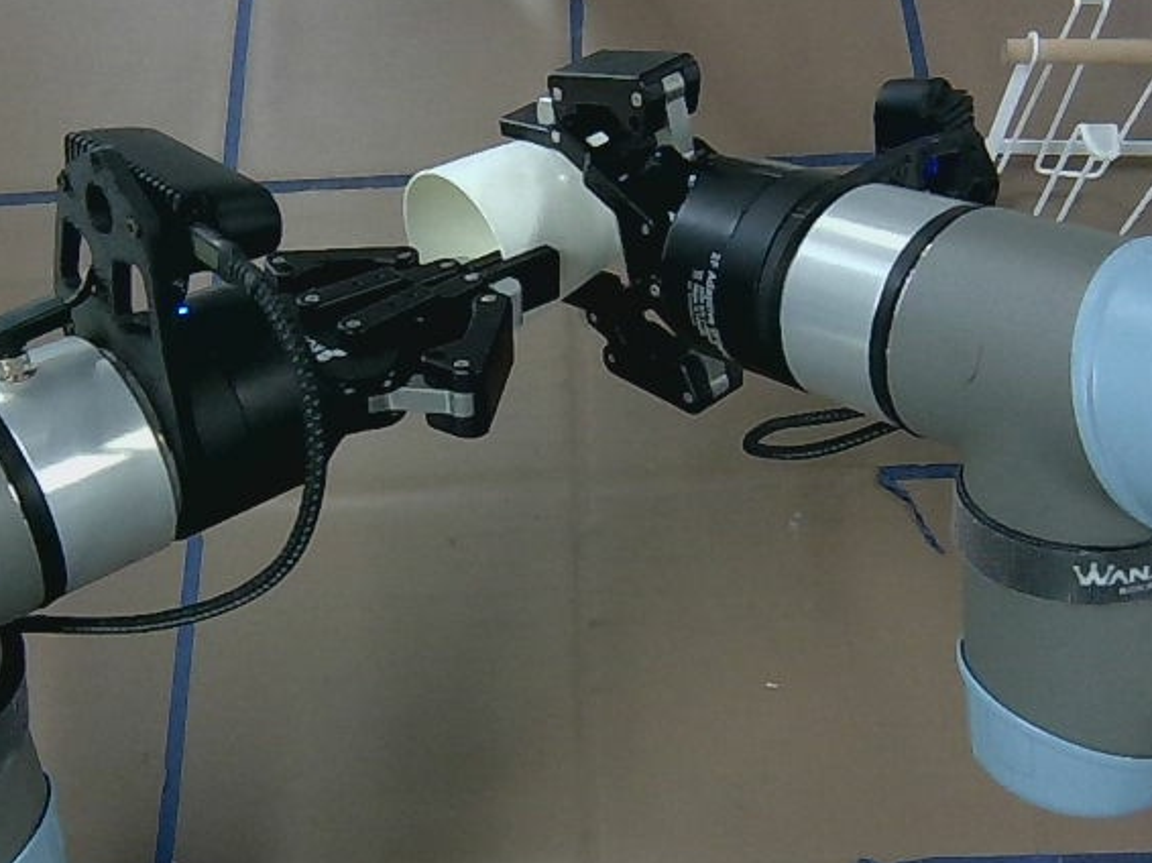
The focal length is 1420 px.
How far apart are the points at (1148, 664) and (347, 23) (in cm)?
80.6
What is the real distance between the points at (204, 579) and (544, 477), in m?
0.218
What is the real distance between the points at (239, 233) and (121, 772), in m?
0.505
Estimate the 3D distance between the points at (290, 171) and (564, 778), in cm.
47.1
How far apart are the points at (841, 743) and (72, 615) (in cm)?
46.7
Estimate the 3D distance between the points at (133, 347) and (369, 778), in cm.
43.0
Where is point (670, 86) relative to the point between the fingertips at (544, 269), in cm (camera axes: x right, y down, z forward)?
4.6, -5.6, -5.8
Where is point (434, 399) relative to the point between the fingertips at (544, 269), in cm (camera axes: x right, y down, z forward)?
-3.7, 5.8, -8.3
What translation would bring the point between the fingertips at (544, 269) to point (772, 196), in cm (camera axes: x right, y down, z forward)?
7.7, -1.0, -9.0
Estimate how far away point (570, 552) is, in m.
0.868
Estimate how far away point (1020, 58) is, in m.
0.785
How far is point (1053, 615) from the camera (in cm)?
43.2
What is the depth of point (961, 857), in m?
0.778
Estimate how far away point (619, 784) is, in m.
0.805
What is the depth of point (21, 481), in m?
0.413
